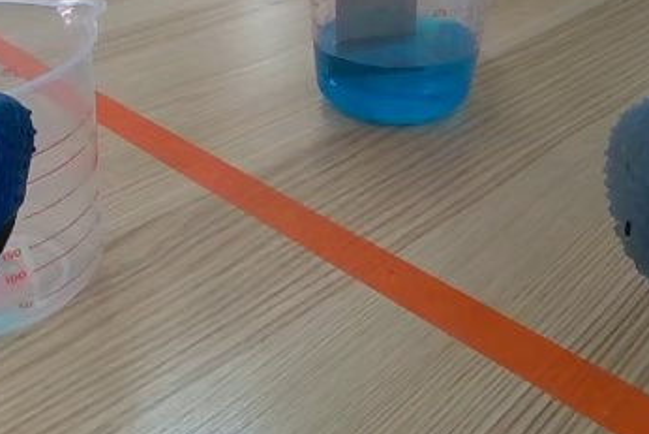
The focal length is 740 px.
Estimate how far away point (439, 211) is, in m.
0.29
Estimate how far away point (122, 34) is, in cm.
47.8
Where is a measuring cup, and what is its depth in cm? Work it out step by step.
Location: (396, 17)
Edge pixels: (312, 23), (482, 9)
Size in the image = sqrt((482 - 312)^2 + (23 - 9)^2) = 171 px
Real size: about 7.7 cm
Depth = focal length * real size / size in the image = 740 * 7.7 / 171 = 33.3 cm
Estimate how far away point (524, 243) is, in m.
0.27
